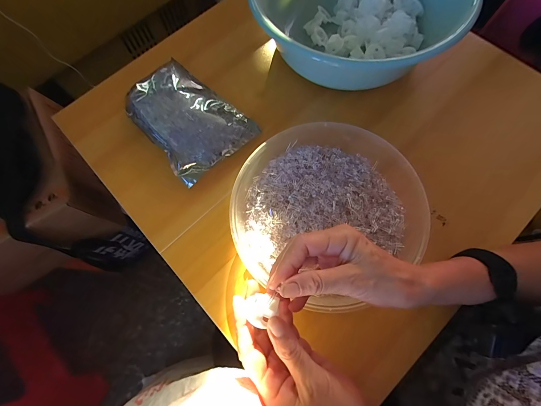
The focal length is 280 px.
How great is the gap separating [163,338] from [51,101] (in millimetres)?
669

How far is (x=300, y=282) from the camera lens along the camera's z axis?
0.760 feet

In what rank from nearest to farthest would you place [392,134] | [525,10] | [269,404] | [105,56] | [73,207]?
[269,404], [392,134], [73,207], [525,10], [105,56]

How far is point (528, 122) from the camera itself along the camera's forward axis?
0.39 m

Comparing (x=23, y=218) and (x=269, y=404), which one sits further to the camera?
(x=23, y=218)

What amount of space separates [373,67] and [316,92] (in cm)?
10.6

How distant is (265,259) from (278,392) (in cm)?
13.8

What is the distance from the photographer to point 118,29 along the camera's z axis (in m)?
0.81

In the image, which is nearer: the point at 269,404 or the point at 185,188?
the point at 269,404

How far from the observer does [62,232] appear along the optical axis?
0.48 m

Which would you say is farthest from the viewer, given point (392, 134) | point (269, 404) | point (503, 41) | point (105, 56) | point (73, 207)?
point (105, 56)

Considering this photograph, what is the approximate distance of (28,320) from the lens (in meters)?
0.69

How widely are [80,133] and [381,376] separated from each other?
51.7 cm

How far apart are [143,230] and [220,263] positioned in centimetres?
11.3

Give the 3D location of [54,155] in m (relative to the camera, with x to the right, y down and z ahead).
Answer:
(-0.371, -0.081, 0.472)

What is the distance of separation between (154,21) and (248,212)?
91.3 cm

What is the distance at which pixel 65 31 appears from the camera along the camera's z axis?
29.13 inches

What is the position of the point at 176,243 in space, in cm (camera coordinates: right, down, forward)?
(-12.3, 5.4, 36.1)

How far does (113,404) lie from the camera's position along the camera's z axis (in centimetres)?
75.1

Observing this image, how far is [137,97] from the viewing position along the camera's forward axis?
398mm

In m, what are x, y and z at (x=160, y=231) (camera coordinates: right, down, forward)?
(-0.146, 0.037, 0.366)

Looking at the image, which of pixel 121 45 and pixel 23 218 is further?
pixel 121 45

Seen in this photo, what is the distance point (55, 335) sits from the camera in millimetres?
819
